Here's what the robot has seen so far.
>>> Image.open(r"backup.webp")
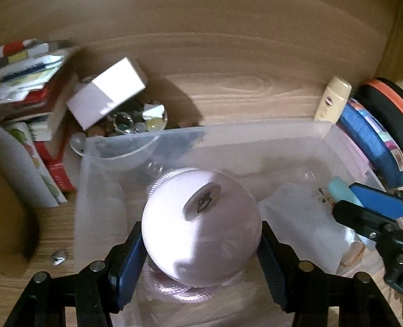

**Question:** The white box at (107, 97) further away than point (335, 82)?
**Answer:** no

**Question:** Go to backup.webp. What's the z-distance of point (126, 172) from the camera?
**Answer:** 7.5 inches

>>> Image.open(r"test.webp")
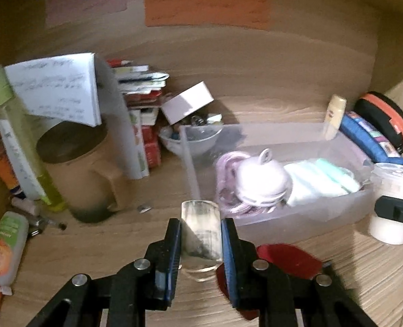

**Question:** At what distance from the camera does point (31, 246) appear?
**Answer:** 7.7 inches

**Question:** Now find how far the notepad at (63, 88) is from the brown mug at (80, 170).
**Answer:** 3.2 inches

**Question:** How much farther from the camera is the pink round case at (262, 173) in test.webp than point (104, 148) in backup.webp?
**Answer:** 2.1 inches

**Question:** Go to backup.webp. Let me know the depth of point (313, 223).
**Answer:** 5.6 inches

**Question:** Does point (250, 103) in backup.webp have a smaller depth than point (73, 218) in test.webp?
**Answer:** no

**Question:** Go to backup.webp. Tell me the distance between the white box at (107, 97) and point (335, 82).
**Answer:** 12.2 inches

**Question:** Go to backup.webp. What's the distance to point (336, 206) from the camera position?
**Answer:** 5.1 inches

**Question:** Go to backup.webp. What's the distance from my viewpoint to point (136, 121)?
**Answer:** 7.8 inches

